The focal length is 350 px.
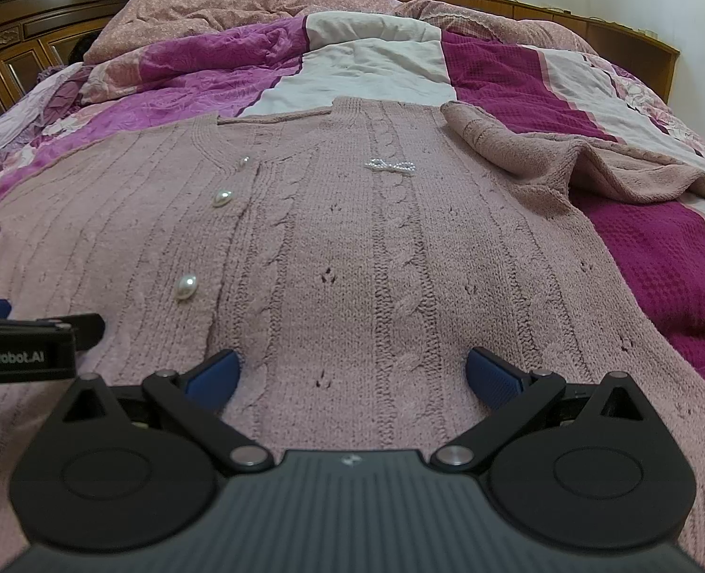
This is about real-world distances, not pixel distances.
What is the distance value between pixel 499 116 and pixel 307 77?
1.062ft

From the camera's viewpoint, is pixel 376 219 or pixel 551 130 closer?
pixel 376 219

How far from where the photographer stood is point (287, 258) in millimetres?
168

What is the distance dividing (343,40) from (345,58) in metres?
0.09

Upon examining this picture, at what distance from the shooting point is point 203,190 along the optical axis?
22.9 cm

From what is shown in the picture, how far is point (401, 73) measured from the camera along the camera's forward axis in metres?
0.50

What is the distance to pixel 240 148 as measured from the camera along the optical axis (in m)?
0.30

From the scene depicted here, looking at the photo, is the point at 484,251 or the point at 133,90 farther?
the point at 133,90

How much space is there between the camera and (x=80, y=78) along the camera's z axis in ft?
1.95

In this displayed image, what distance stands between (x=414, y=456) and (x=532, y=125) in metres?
0.40

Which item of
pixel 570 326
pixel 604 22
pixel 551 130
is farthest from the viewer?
pixel 604 22

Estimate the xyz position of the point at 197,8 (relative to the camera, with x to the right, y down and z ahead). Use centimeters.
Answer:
(-48.4, -85.0, 75.1)

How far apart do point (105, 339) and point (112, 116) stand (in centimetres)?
60.2

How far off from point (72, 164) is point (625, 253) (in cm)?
53.0

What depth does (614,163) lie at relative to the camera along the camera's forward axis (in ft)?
0.87

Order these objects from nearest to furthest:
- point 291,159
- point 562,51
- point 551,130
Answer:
1. point 291,159
2. point 551,130
3. point 562,51

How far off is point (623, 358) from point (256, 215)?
0.20 m

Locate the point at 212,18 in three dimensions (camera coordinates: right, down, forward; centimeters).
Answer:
(-39.5, -74.3, 71.1)

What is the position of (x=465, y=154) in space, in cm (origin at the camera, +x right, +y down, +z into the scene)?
(9.5, -11.0, 26.8)

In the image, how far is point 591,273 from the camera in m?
0.15

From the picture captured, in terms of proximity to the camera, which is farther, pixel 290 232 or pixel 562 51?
pixel 562 51

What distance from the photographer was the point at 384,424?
110 millimetres

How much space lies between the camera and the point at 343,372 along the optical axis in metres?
0.13
